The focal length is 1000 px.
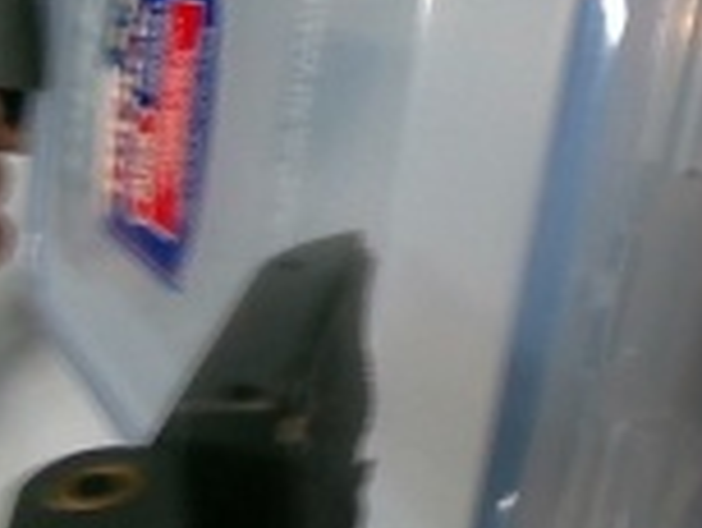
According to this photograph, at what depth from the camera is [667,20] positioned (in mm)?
80

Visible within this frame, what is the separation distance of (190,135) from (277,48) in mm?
35

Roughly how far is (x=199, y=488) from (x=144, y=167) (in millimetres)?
140

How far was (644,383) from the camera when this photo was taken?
89 mm

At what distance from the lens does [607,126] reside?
0.08 metres

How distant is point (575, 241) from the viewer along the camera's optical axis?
83mm

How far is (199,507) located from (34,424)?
30.3cm

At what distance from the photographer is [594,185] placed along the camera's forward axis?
82mm

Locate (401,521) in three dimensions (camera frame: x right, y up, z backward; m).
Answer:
(0.006, -0.028, -0.109)

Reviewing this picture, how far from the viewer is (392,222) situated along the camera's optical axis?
11.8 centimetres

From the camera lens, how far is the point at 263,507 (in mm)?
73

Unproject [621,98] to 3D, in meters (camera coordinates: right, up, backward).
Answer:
(0.022, 0.014, -0.081)

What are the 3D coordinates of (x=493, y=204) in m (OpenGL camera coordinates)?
(0.014, 0.006, -0.094)

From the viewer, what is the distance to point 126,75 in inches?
8.30

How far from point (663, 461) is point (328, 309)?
0.04 meters

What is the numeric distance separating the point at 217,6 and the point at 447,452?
10.5cm

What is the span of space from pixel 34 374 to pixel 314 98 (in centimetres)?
26.2

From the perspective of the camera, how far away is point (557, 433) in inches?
3.43
